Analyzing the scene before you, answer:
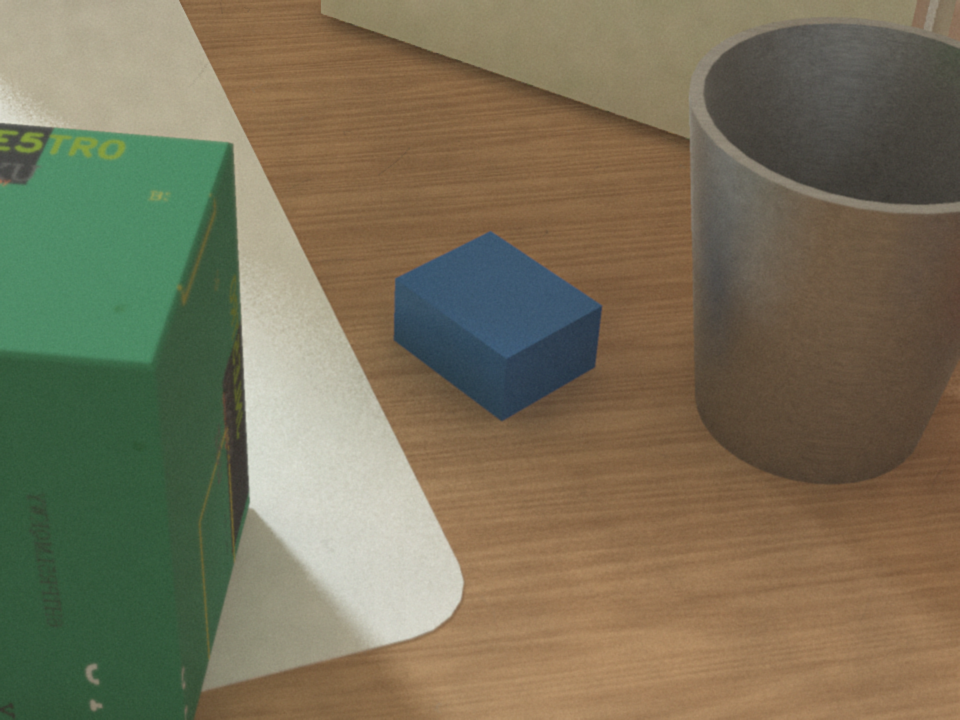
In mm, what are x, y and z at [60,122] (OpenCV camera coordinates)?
(-122, -69, 519)

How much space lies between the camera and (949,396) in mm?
443

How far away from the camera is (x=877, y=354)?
1.258 ft

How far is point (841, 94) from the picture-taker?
0.421m

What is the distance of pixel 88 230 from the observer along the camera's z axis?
1.034ft

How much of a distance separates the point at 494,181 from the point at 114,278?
0.708ft

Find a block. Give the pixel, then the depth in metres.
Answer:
[496, 324], 0.425 metres

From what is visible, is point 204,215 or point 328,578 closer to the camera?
point 204,215

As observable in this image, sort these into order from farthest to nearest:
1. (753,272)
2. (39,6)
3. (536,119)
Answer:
(39,6) > (536,119) > (753,272)

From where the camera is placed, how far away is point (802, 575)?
39.3 centimetres

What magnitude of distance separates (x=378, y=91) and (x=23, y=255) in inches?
9.68

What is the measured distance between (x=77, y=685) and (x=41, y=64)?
10.22 inches

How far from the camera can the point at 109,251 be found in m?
0.311

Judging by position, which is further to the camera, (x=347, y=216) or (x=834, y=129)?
(x=347, y=216)

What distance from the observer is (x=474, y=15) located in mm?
540

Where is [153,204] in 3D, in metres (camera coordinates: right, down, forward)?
(-0.059, -0.028, 0.322)

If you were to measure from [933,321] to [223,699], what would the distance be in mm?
168

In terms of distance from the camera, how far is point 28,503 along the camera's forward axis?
310mm
